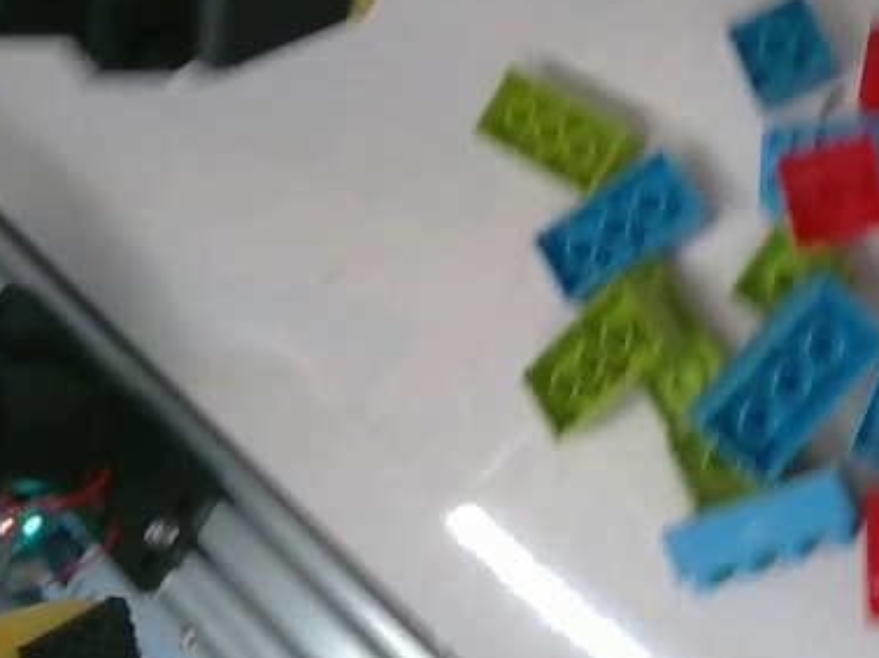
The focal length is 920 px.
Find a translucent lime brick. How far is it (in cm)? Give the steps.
Location: (573, 140)
Opposite edges: (542, 168), (580, 101)
Size in the image = sqrt((580 - 542)**2 + (168 - 101)**2) = 77 px
Actual size ~ 3.1 cm
Distance from the camera = focal length * actual size / size in the image = 920 * 3.1 / 77 = 37.0 cm
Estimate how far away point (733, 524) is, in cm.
30.8
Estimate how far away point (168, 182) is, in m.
0.49
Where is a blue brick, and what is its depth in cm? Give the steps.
Location: (759, 412)
Opposite edges: (721, 456), (856, 299)
Size in the image = sqrt((856 - 721)**2 + (456 - 299)**2) = 207 px
Actual size ~ 6.7 cm
Distance from the camera = focal length * actual size / size in the image = 920 * 6.7 / 207 = 29.8 cm
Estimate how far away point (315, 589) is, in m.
0.41
